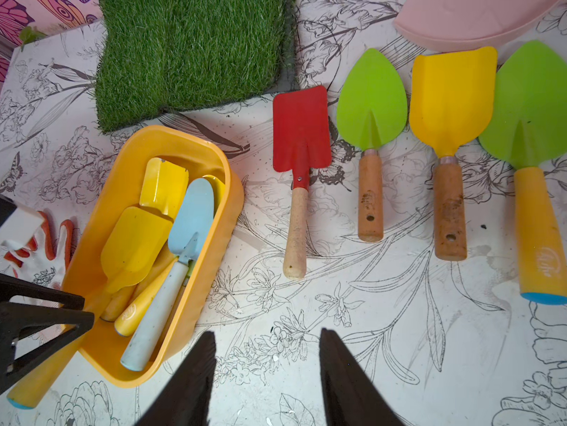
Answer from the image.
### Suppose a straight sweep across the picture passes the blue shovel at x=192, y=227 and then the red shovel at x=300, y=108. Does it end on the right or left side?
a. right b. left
a

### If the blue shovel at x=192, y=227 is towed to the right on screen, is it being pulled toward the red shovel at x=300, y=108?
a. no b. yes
b

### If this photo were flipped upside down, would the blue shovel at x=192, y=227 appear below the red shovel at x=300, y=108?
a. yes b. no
b

